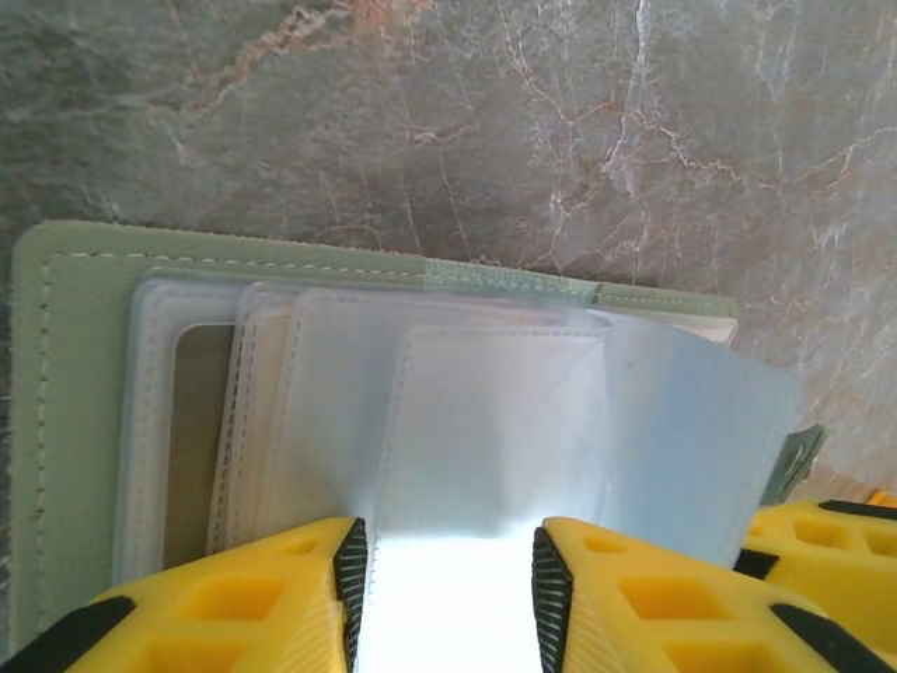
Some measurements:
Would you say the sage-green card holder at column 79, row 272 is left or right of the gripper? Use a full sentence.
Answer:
Relative to the end effector, the sage-green card holder at column 79, row 272 falls on the left.
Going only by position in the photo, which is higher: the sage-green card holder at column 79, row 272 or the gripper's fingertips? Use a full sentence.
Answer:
In the photo, the sage-green card holder at column 79, row 272 appears higher than the gripper's fingertips.
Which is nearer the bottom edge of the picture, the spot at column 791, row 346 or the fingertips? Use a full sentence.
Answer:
The fingertips are nearer the bottom of the picture than the spot at column 791, row 346.
